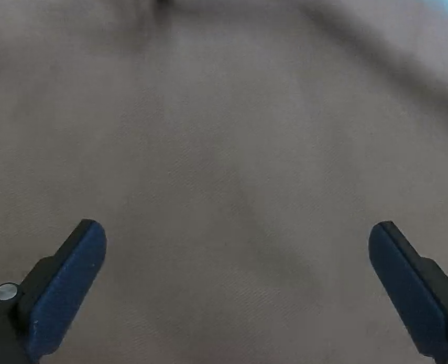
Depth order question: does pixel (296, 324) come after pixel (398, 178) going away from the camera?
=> Nope
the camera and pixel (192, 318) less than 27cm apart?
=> Yep
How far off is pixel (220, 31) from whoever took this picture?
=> 18.4cm
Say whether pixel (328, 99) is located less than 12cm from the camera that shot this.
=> Nope
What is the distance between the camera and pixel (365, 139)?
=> 18.1cm
